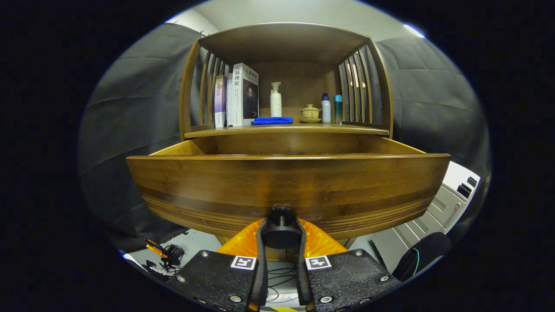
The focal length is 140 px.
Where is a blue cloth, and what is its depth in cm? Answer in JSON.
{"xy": [262, 120], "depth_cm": 47.5}
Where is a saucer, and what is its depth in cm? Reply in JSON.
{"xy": [311, 120], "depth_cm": 49.2}
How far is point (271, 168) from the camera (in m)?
0.13
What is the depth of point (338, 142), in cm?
41.4
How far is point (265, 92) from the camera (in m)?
0.57
